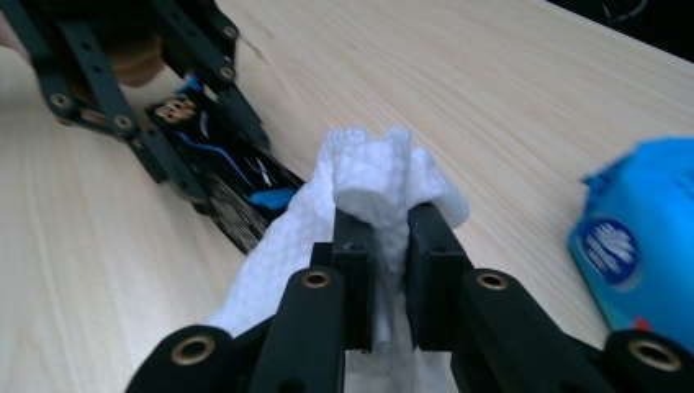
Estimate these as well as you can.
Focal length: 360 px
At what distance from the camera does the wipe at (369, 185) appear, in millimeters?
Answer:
85 millimeters
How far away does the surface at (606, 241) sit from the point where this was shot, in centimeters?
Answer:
16 centimeters
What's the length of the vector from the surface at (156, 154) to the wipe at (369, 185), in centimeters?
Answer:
12 centimeters
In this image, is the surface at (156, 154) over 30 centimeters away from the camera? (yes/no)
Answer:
no
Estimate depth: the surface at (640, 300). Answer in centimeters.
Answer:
14 centimeters
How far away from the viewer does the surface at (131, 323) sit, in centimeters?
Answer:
16 centimeters
